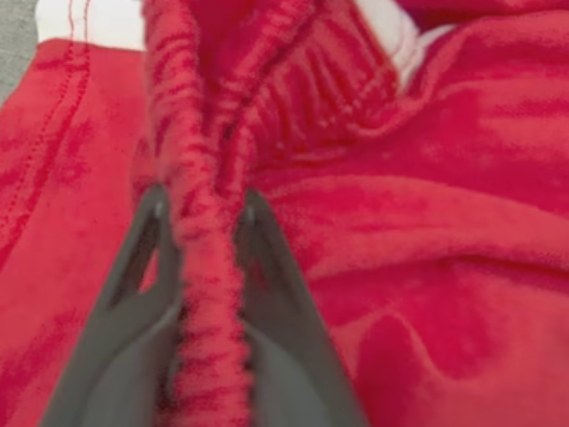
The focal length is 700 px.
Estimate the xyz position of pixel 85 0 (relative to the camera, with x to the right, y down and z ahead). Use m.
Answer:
(-0.063, -0.067, 0.210)

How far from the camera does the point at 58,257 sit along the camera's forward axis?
0.172 metres

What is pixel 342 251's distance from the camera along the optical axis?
0.128 metres

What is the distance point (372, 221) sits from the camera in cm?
13.1

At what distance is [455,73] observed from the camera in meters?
0.136

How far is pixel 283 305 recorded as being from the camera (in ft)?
0.263

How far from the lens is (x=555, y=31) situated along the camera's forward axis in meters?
0.134

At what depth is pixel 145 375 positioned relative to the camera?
0.070m

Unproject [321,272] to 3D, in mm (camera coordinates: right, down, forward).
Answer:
(6, 10, 128)

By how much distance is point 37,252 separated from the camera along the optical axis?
173mm

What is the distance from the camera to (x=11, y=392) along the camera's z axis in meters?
0.157

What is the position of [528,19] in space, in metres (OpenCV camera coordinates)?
(0.045, -0.037, 0.135)
